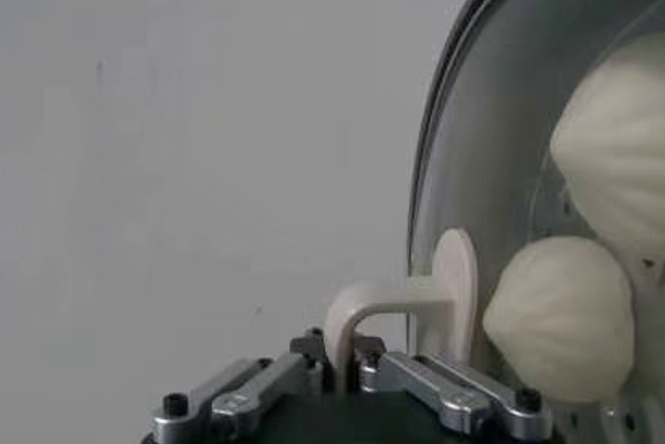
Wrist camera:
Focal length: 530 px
Prompt: Edge to edge, how wide is the cream-white baozi at pixel (559, 315) in mm? Roughly is fine.
Response: Around 63 millimeters, I'd say.

